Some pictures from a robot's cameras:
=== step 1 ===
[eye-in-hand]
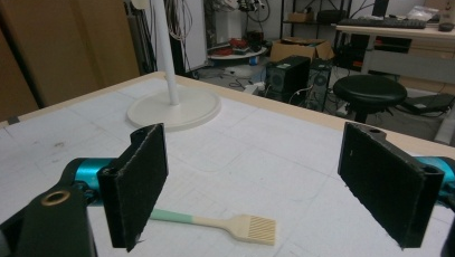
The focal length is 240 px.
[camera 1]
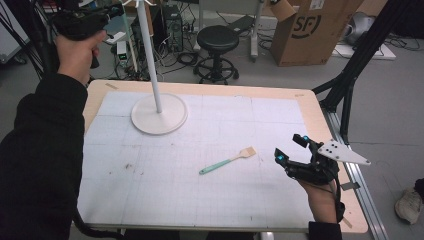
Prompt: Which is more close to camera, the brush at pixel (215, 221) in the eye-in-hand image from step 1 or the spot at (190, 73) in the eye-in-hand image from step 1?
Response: brush at pixel (215, 221) in the eye-in-hand image from step 1

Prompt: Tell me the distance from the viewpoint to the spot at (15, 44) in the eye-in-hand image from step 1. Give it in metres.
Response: 1.44

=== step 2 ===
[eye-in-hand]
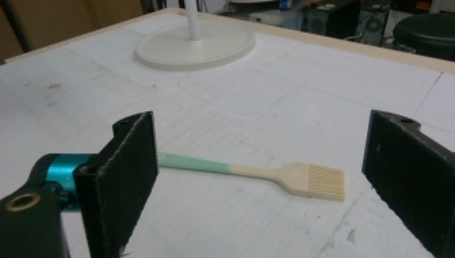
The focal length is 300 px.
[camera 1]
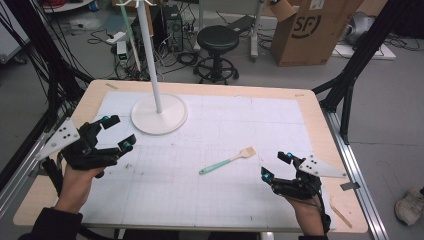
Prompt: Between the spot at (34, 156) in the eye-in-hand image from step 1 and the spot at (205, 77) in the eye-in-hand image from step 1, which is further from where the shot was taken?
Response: spot at (205, 77) in the eye-in-hand image from step 1

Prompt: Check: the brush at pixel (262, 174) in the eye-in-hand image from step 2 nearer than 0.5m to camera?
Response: yes

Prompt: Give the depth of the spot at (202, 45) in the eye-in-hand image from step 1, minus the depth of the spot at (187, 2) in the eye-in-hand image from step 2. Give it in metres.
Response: 2.06

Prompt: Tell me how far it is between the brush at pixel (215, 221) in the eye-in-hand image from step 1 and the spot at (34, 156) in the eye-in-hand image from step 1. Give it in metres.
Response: 0.35

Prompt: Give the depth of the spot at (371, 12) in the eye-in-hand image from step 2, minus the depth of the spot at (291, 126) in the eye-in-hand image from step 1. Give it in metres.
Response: 1.11

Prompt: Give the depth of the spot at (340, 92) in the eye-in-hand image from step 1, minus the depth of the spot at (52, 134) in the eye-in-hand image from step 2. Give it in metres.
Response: 0.82

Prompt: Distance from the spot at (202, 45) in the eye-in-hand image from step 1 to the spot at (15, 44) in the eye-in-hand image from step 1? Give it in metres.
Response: 1.52

